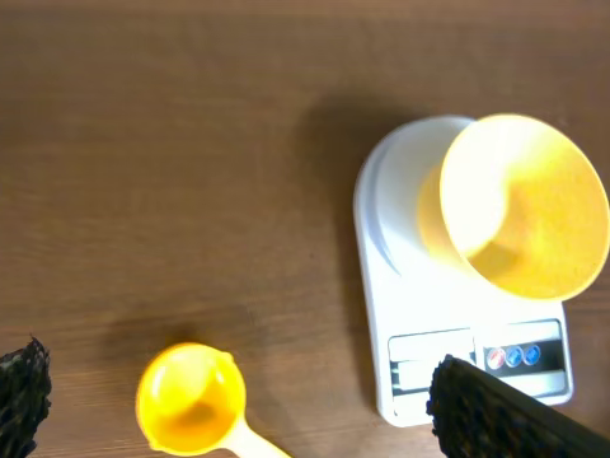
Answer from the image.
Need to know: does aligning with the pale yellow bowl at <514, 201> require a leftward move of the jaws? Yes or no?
No.
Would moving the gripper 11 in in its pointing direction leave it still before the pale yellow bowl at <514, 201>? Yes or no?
No.
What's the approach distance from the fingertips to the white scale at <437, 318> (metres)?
Approximately 0.165 m.
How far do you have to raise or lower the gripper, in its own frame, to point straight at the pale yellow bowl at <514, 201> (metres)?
The gripper's vertical error to the pale yellow bowl at <514, 201>, expressed in its own frame, is 0.042 m down.
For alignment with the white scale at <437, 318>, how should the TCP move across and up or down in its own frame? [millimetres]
To center the white scale at <437, 318> on the tool axis, the gripper moves 136 mm right and 114 mm down.
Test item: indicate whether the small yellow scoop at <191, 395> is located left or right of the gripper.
Should be left.
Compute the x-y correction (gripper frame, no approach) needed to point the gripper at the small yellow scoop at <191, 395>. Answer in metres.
The in-plane displacement from the gripper axis to the small yellow scoop at <191, 395> amounts to 0.037 m left and 0.148 m down.
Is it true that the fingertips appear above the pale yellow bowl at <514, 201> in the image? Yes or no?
No.
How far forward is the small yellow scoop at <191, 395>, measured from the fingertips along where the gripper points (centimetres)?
The small yellow scoop at <191, 395> is 12.7 cm ahead.
